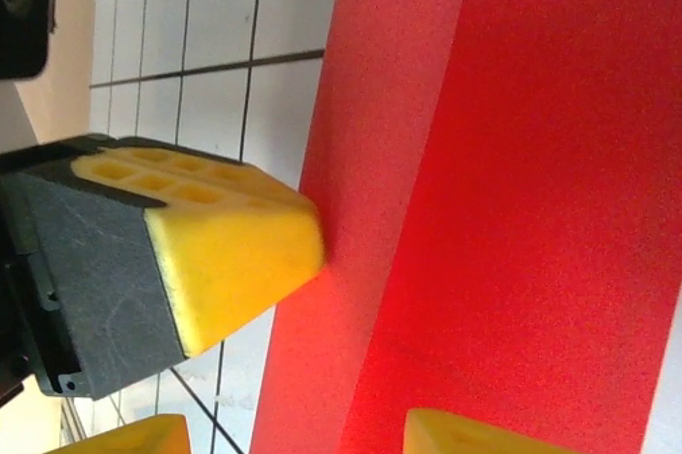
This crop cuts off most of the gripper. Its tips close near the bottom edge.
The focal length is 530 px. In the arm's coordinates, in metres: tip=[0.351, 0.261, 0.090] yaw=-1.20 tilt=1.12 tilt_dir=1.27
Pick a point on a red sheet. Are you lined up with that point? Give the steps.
Red sheet: pixel (523, 318)
Going straight down, the gripper lands at: (554, 395)
Error right in the picture: about -0.007 m
Error up in the picture: about 0.019 m
Picture right, in the arm's axes = (cos(yaw), sin(yaw)) = (cos(-1.20), sin(-1.20)) = (0.362, -0.932)
Picture up, in the arm's axes = (-sin(yaw), cos(yaw)) = (0.932, 0.362)
Move = error right * picture right + error up * picture up = -0.007 * (0.362, -0.932) + 0.019 * (0.932, 0.362) = (0.015, 0.013) m
New position = tip + move = (0.351, 0.261) + (0.015, 0.013) = (0.366, 0.274) m
Length of the move = sqrt(0.015^2 + 0.013^2) = 0.01985 m
Lined up (within 0.02 m)? 0.01985 < 0.02, so yes
